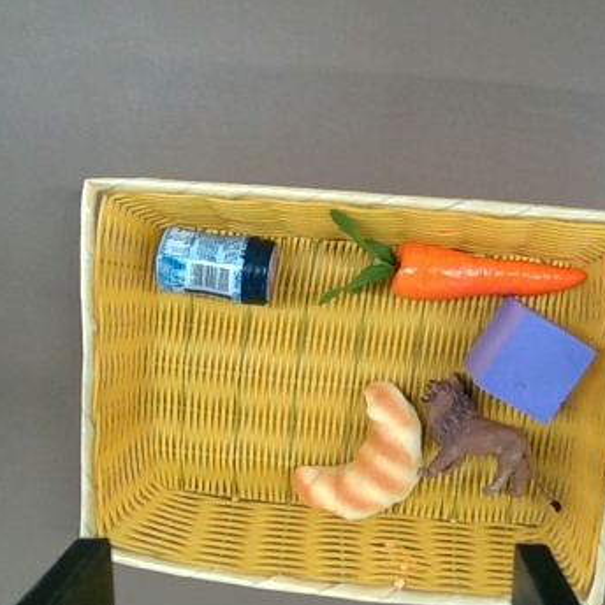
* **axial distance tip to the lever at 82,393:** Can't see any lever
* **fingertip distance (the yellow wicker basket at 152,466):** 41.9 cm
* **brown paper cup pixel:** Brown paper cup not found
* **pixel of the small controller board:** Not in the image
